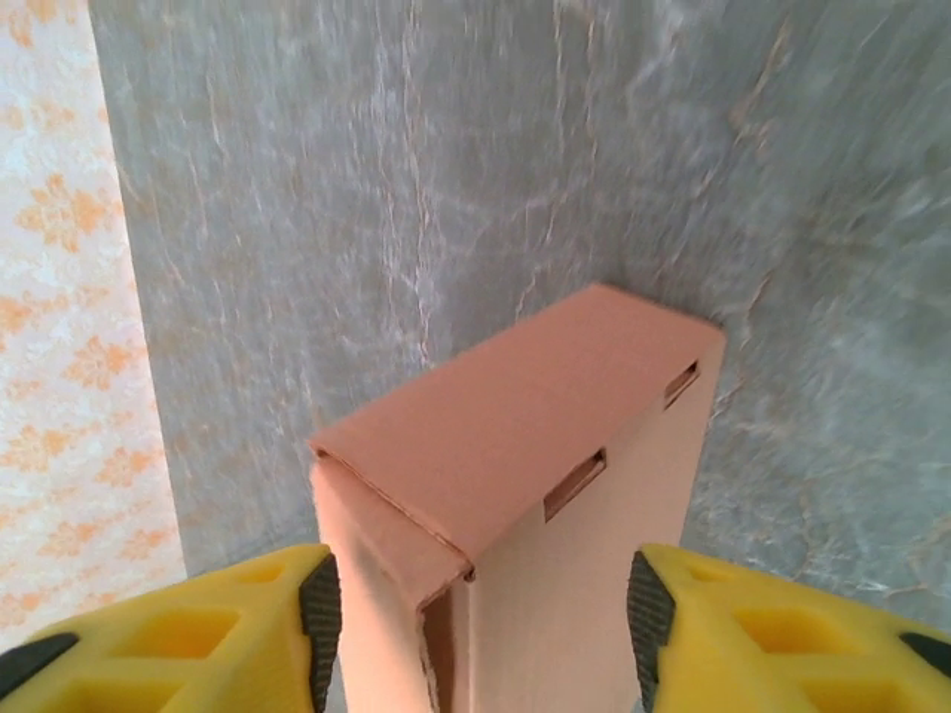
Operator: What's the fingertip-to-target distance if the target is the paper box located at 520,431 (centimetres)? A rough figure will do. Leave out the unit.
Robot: 3
